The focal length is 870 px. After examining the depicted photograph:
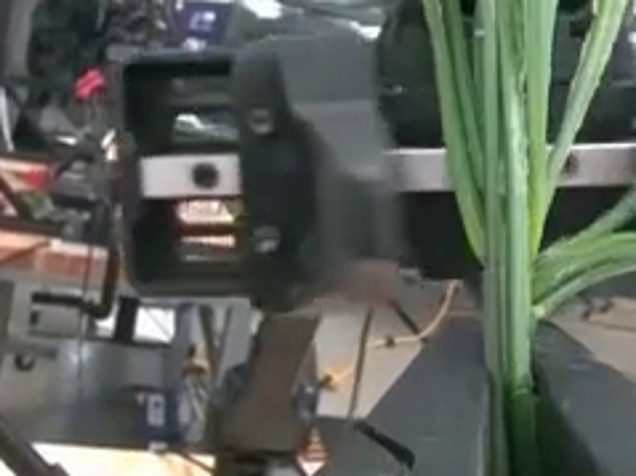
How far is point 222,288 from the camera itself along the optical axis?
0.203 m

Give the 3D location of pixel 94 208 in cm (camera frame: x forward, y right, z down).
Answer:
(187.5, -45.4, -6.3)

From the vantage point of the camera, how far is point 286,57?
0.582 ft

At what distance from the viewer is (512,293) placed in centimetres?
9.7

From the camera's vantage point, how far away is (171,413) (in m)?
2.516

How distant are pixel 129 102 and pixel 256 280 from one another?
0.048 m

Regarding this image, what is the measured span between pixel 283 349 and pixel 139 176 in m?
0.550

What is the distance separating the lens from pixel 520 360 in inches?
3.68

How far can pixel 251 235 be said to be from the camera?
0.603 feet

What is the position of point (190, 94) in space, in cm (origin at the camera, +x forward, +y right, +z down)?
(19.5, -2.7, -3.2)

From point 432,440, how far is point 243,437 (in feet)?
2.354

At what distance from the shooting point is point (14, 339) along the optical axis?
9.876 ft

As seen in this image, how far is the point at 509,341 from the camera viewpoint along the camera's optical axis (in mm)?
94

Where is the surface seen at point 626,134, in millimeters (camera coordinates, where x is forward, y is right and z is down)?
(178, 66, -22)

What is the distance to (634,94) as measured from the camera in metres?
0.173
